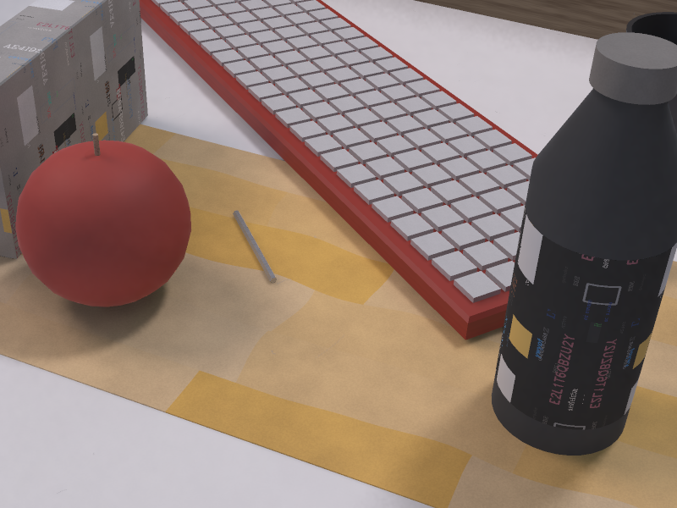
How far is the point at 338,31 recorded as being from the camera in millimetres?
718

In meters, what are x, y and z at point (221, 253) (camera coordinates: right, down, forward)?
(-0.061, 0.000, 0.520)

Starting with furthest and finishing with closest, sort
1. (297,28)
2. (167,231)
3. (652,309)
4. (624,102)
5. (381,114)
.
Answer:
(297,28) > (381,114) > (167,231) > (652,309) > (624,102)

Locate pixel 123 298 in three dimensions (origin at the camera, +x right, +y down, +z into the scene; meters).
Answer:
(-0.098, 0.020, 0.457)

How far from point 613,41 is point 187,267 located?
25.0 centimetres

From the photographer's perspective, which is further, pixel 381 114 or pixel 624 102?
pixel 381 114

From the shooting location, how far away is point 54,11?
0.53 metres

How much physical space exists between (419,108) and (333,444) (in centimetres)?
27.6

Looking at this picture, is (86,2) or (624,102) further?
(86,2)

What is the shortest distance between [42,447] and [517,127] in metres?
0.37

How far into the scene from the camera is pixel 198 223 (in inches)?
21.30

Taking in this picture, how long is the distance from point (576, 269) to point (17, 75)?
27.9 cm

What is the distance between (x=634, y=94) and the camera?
33.4 cm

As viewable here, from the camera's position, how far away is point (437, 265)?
19.33 inches

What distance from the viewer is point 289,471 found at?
0.40 m

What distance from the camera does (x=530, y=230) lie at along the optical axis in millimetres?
375

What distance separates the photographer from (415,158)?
574 millimetres

